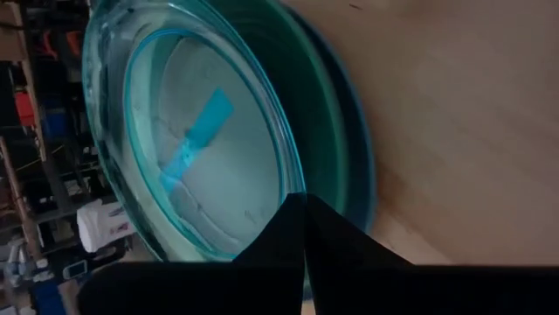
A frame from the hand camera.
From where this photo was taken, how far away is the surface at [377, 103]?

Maybe 179 mm.

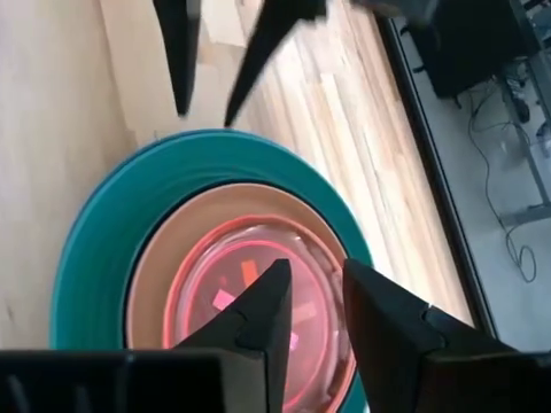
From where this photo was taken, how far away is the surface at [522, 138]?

Maybe 2576 mm.

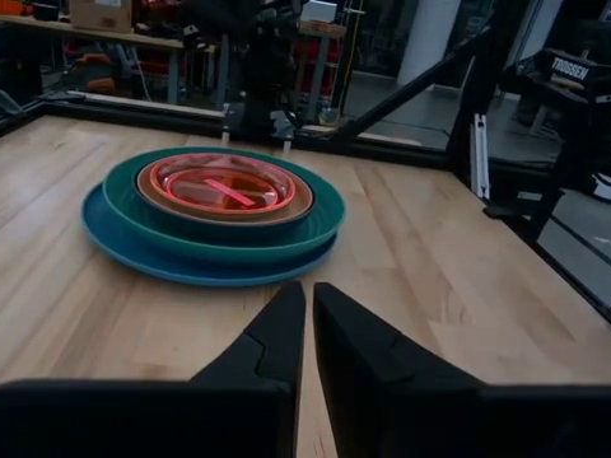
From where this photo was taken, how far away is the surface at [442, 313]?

Maybe 392 mm.

